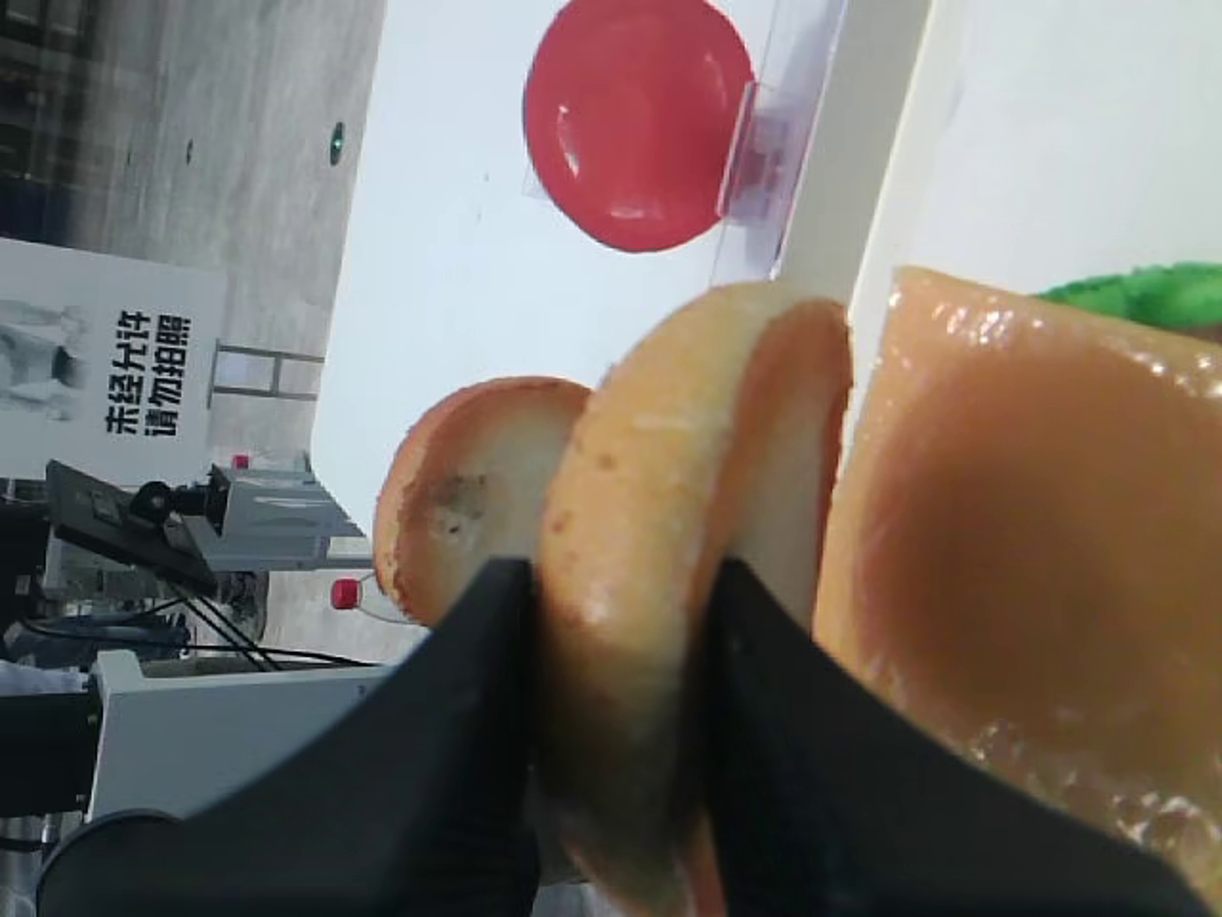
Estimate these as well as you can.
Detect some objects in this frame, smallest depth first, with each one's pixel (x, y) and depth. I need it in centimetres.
- toasted bread slice: [1024, 537], 16.1 cm
- green vegetable: [1180, 295], 17.4 cm
- red round object: [631, 107], 27.7 cm
- red round object: [344, 595], 98.8 cm
- white sign: [105, 362], 243.3 cm

